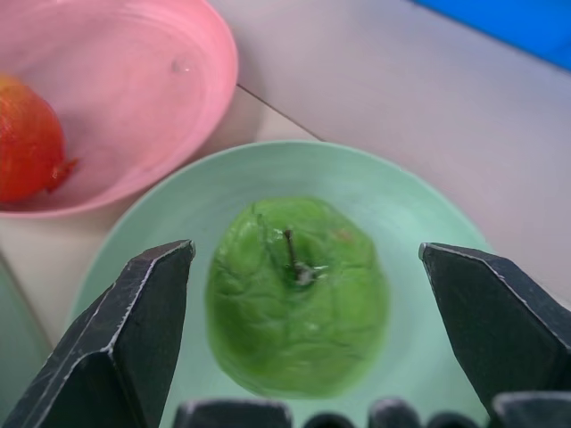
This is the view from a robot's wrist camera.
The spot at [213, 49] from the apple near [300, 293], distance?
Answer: around 19.2 cm
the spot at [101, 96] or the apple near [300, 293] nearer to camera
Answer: the apple near [300, 293]
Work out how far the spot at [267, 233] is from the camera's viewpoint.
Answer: around 10.4 cm
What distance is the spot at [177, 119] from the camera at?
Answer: around 21.4 cm
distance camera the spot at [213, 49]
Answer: around 23.1 cm
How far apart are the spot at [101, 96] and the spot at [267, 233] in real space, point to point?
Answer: around 18.1 cm
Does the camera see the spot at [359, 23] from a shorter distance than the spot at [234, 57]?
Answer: nope
